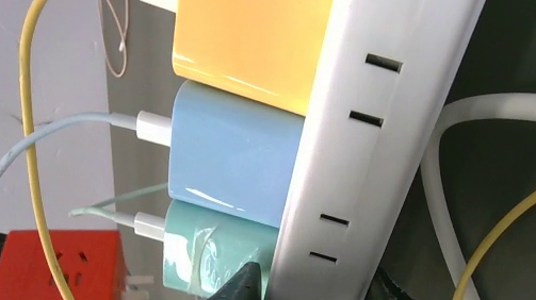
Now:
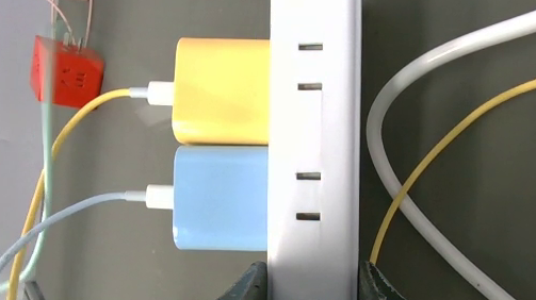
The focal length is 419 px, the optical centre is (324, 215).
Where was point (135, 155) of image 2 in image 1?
hidden
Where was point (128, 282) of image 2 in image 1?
hidden
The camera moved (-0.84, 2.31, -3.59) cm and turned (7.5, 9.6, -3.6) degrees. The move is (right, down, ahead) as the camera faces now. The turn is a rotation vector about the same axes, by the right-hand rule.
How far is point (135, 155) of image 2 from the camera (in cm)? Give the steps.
Match in image 1: hidden, so can't triangulate
Depth by eye ≈ 40.9 cm
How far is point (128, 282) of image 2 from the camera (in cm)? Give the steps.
Match in image 1: hidden, so can't triangulate
Depth by eye ≈ 42.0 cm
